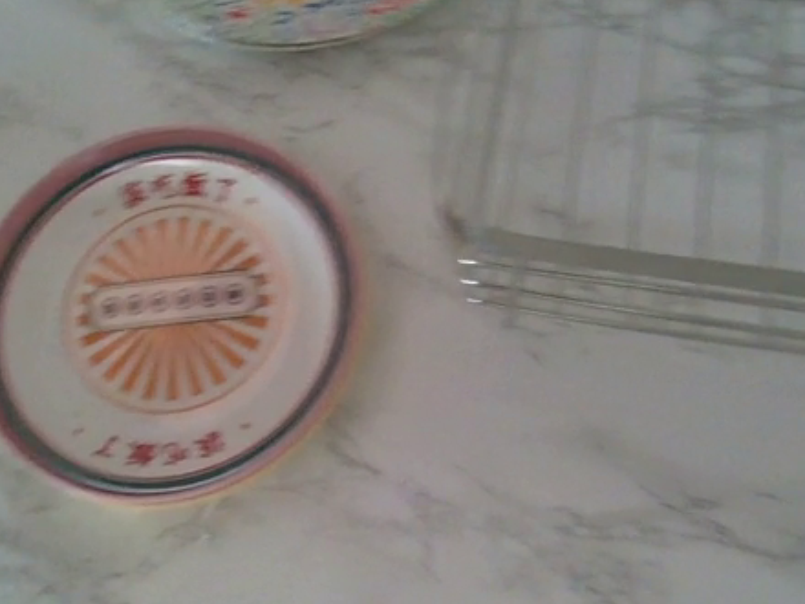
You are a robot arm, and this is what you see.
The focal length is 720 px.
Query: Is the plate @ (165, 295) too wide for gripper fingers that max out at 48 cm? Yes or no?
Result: no
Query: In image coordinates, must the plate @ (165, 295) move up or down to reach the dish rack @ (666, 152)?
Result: up
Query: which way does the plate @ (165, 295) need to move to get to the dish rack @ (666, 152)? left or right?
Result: right
